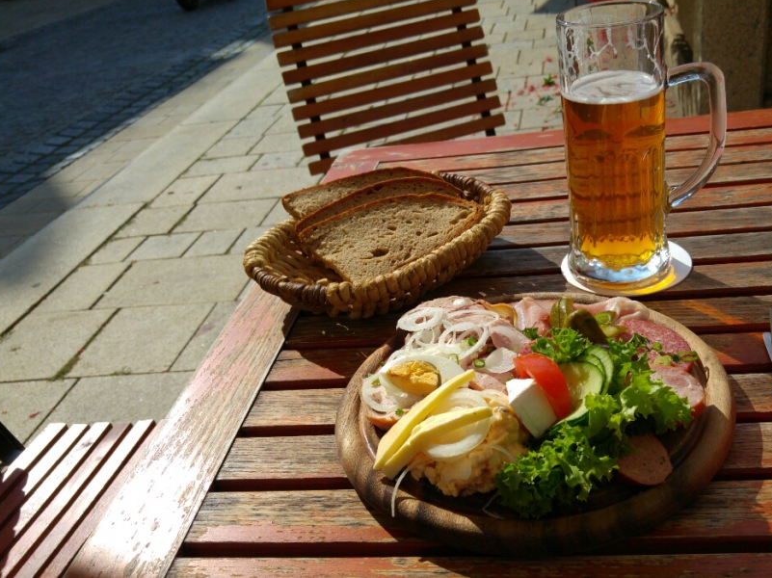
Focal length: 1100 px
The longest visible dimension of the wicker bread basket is 20.2 cm.
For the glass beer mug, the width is 12.3 cm.
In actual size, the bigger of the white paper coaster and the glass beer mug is the glass beer mug.
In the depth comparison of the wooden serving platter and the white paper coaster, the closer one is the wooden serving platter.
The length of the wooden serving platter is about 22.5 cm.
